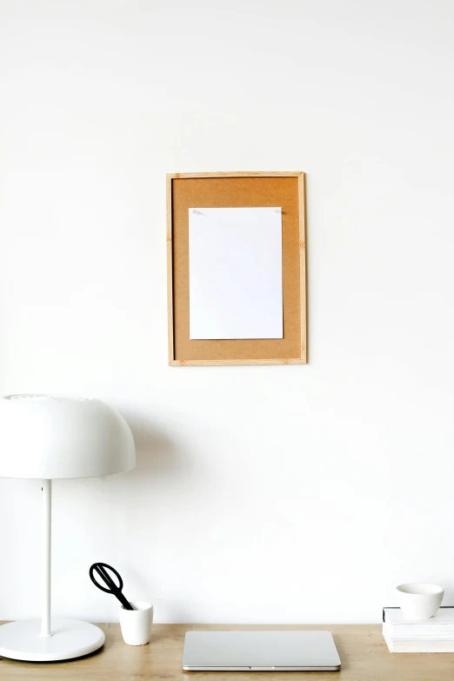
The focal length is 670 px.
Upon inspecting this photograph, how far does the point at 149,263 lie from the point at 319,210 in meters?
0.44

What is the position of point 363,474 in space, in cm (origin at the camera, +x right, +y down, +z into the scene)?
(33, 33, 163)

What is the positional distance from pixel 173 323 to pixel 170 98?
56 centimetres

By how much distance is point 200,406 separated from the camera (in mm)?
1642

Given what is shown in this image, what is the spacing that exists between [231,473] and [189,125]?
860 millimetres

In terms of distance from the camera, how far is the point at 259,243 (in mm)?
1642

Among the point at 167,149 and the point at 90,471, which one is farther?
the point at 167,149

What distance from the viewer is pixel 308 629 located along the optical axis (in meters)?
1.57

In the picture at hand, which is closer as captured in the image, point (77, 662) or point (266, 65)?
point (77, 662)

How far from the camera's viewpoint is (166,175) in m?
1.64

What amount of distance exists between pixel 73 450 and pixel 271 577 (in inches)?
24.4

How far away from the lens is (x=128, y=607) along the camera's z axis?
4.92ft

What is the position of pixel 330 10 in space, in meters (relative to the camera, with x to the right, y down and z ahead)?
(0.25, -0.81, 1.65)

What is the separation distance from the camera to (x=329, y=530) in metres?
1.63

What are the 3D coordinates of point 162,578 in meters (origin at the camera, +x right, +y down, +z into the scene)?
(-0.16, 0.58, 1.63)

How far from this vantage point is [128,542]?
164 cm

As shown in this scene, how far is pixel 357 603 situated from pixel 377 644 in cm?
15

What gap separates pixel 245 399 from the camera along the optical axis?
164cm

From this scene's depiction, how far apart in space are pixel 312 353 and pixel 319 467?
278 millimetres

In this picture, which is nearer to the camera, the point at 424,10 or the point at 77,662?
the point at 77,662

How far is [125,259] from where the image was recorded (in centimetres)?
165
